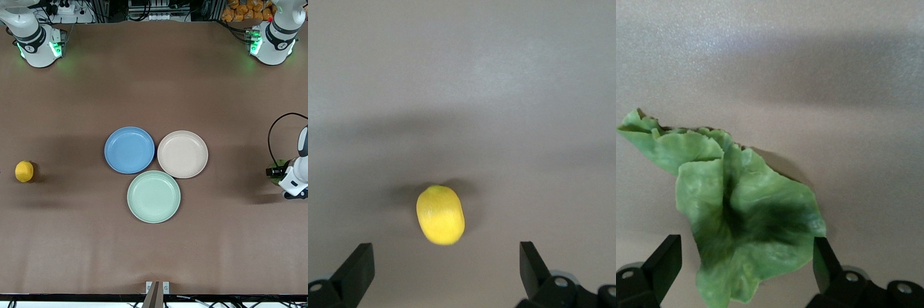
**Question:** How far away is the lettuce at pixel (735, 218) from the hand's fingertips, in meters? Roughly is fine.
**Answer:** Measured at the fingertips, my distance to the lettuce at pixel (735, 218) is 0.03 metres.

